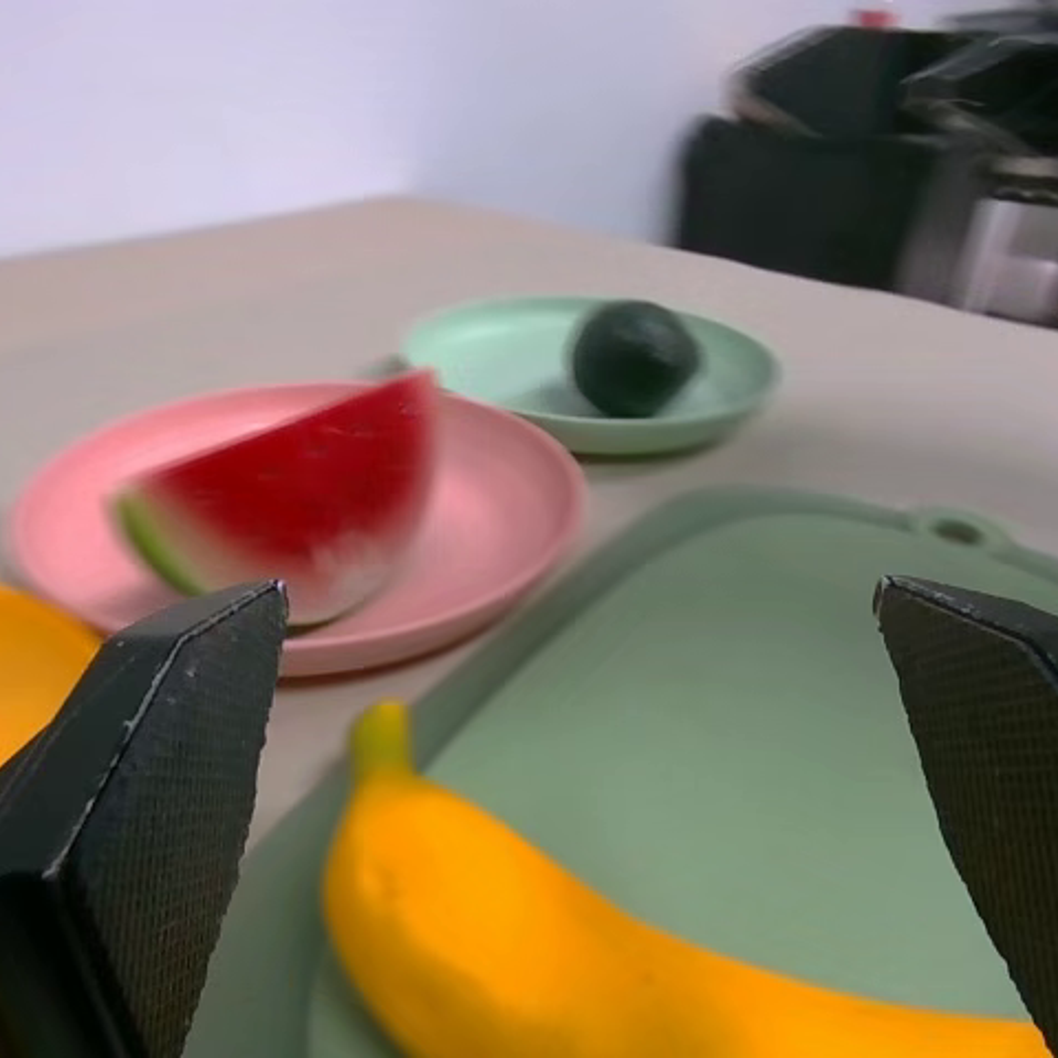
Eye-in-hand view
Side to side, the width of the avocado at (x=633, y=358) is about 2 in.
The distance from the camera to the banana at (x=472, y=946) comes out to 5 in.
